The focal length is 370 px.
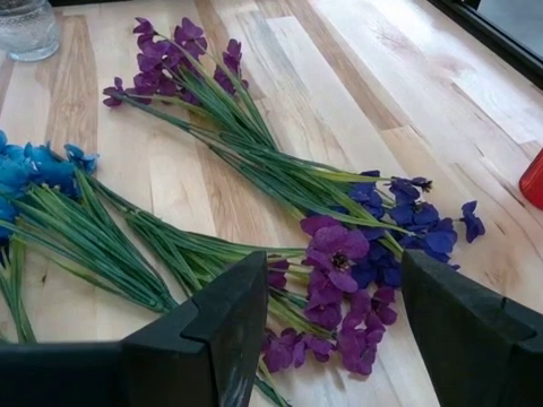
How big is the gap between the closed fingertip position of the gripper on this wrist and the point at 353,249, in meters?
0.09

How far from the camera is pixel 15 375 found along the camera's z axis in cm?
3.7

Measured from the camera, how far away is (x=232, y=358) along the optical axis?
69mm

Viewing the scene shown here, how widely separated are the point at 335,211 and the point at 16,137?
31.1 cm

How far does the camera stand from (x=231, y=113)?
0.35 meters

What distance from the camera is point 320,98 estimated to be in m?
0.40

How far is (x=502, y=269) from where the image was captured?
257 mm

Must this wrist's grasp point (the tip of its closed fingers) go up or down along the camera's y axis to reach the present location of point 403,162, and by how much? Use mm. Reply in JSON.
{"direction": "up", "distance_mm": 58}

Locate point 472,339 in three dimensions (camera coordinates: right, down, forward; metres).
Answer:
(0.038, 0.025, 0.065)

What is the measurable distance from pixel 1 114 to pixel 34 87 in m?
0.05

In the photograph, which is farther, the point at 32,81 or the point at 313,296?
the point at 32,81

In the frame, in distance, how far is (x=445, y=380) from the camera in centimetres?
7.6

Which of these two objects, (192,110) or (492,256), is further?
(192,110)

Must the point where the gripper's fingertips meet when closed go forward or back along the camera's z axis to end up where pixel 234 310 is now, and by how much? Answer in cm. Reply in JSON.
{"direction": "back", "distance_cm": 3.8}

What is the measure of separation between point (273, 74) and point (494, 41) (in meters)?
0.30

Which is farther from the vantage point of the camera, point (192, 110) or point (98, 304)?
point (192, 110)

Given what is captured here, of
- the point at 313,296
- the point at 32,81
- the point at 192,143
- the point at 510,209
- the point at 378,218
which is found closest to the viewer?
the point at 313,296

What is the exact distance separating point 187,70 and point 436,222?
0.28 metres

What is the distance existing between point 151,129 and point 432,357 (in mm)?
344

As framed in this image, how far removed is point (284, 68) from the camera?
1.446 ft

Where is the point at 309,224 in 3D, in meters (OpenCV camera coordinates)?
(0.023, 0.013, 0.219)

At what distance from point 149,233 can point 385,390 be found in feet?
0.62

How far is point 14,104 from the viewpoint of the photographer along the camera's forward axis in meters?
0.40

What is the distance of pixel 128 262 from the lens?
0.25 m

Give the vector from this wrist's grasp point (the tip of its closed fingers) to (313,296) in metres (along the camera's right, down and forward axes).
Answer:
(0.005, 0.033, 0.098)

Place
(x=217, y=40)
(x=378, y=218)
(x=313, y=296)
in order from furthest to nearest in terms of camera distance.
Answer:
(x=217, y=40) → (x=378, y=218) → (x=313, y=296)

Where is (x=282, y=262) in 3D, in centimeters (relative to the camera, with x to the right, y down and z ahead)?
(0.8, 4.0, 24.9)
